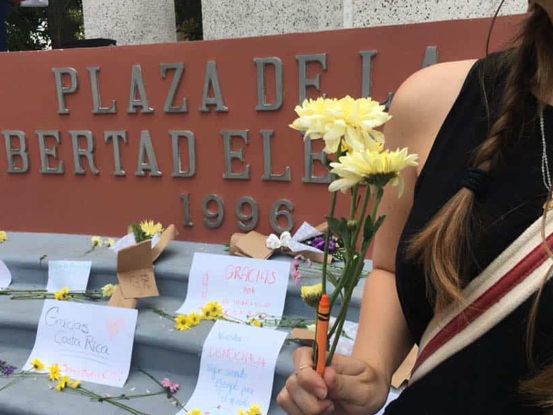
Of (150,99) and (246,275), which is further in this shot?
(150,99)

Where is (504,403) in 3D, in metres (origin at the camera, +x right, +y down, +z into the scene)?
(0.23, 0.20, 0.52)

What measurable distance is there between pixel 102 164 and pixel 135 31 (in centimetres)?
149

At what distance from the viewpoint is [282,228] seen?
6.87 feet

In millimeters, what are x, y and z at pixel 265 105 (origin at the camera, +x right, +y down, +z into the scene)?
(-42, -396, 2028)

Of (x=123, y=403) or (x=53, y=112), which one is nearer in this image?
(x=123, y=403)

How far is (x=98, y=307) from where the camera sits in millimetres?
1874

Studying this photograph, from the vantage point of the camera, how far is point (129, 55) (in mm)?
2213

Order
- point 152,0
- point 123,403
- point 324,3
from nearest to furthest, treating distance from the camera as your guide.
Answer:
1. point 123,403
2. point 324,3
3. point 152,0

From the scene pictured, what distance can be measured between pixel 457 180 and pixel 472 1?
173 cm

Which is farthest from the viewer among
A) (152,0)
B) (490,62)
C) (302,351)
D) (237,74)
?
(152,0)

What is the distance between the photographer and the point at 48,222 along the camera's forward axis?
253cm

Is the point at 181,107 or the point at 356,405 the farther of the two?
the point at 181,107

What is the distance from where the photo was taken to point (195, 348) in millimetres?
1720

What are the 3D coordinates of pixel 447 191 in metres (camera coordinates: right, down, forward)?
(0.19, -0.02, 0.60)

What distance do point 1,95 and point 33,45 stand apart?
11673 mm

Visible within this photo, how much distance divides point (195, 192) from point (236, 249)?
353 millimetres

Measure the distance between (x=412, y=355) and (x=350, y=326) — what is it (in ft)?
0.98

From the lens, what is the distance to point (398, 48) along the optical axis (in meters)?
1.80

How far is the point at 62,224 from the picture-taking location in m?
2.50

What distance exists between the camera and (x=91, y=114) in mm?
2332

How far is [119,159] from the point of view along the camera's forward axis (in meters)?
2.32

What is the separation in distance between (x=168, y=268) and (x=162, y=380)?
43cm
